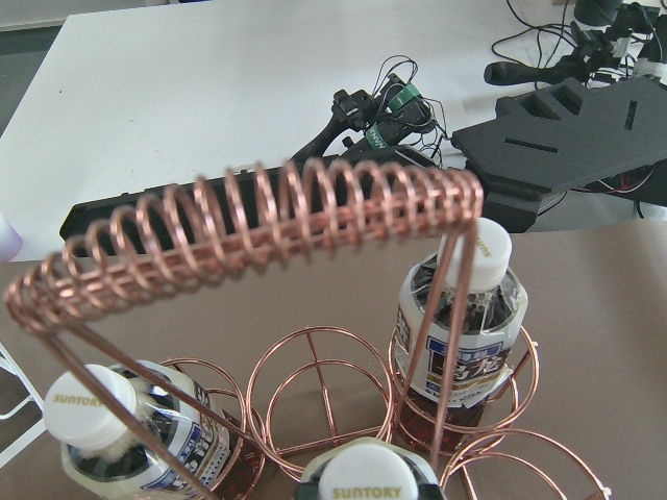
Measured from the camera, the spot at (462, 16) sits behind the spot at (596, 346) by 46.1 cm.
